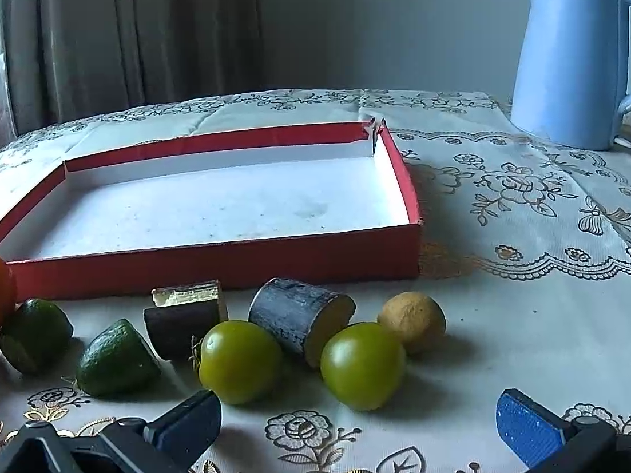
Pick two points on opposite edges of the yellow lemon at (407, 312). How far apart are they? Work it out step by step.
Actual size ≈ 2.8 cm
Opposite edges: (392, 297), (436, 341)
Apparent size = √((436 − 392)² + (341 − 297)²) = 62 px
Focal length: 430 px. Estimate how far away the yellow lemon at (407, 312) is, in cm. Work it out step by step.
Depth = focal length × actual size ÷ apparent size = 430 × 2.8 ÷ 62 = 19.4 cm
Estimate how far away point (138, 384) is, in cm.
16.8
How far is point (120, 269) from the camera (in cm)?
21.2
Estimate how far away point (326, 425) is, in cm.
16.0
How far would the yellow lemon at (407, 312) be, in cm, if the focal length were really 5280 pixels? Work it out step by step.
Depth = focal length × actual size ÷ apparent size = 5280 × 2.8 ÷ 62 = 238.5 cm
